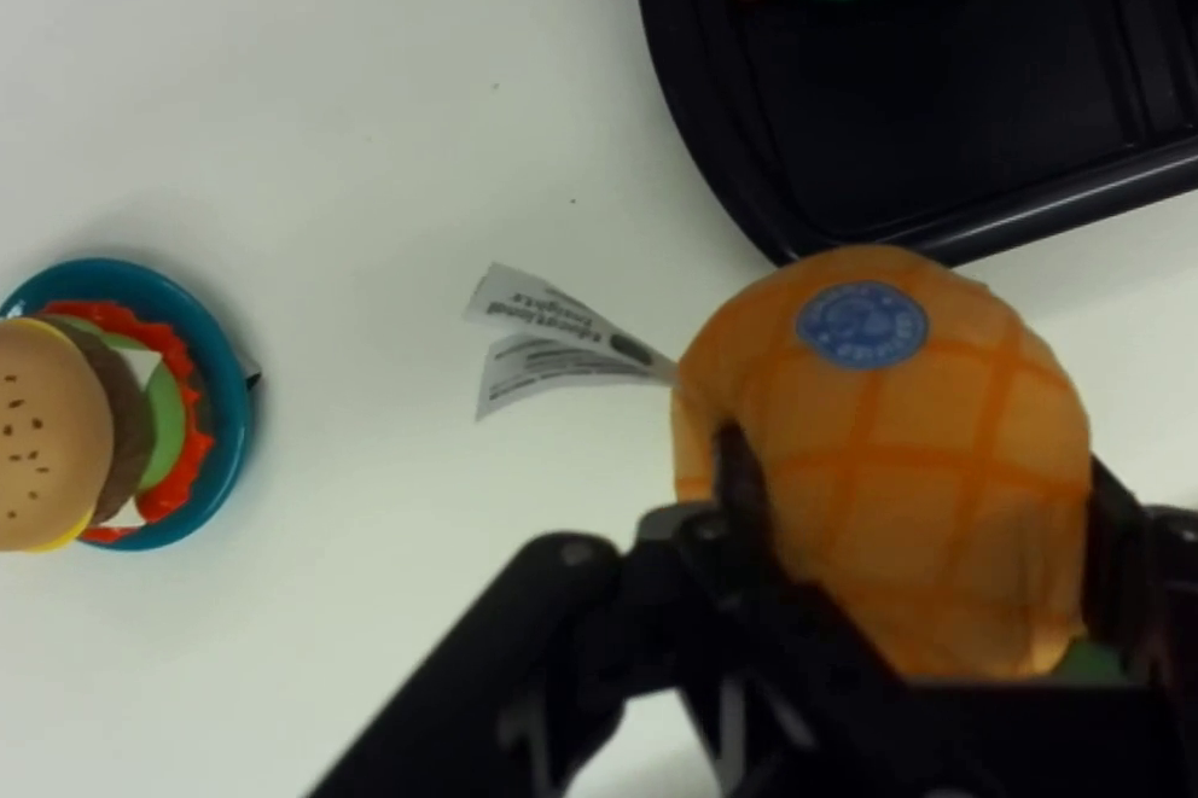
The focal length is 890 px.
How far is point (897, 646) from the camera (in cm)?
13.3
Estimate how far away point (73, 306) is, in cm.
27.9
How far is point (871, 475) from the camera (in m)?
0.138
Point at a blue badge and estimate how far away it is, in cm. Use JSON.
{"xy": [861, 325], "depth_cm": 15.2}
